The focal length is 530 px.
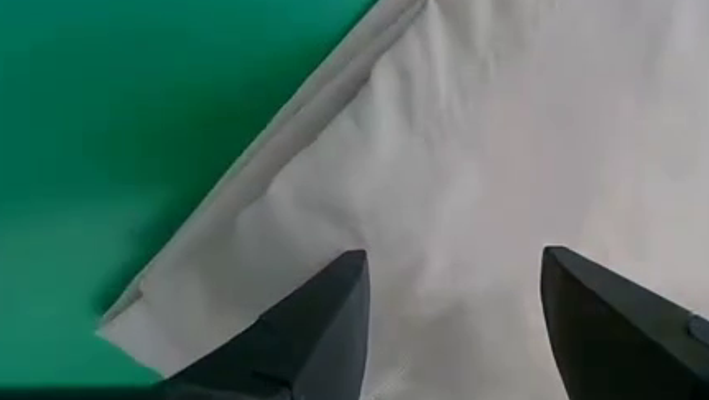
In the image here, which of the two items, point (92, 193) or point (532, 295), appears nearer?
point (92, 193)

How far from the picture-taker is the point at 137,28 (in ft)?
0.345

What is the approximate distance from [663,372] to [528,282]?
9.6 cm

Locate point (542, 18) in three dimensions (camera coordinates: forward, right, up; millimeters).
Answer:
(132, 48, 46)

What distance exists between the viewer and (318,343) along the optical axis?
70 mm

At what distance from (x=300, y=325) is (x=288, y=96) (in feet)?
0.209

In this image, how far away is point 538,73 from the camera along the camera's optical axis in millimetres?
138

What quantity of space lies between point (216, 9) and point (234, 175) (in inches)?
1.40

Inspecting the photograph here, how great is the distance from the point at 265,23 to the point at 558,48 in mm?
76

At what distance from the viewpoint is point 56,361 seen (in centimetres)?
12.5

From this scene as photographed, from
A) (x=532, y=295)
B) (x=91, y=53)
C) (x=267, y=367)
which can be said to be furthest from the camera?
(x=532, y=295)

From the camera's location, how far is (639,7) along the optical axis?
0.467 ft

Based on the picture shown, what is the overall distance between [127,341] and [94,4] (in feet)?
0.240

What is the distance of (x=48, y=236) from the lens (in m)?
0.114

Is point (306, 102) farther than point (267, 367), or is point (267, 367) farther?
point (306, 102)

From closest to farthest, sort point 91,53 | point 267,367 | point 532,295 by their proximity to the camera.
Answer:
1. point 267,367
2. point 91,53
3. point 532,295

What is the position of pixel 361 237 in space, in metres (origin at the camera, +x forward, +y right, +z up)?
(0.132, 0.002, -0.009)

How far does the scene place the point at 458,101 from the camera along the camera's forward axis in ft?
0.428

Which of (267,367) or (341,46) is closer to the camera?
(267,367)

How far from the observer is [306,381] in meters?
0.066

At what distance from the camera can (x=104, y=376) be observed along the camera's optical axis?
0.131 metres

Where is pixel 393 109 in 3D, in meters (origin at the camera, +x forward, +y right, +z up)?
(0.125, 0.009, 0.021)

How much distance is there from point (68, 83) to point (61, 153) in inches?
0.56
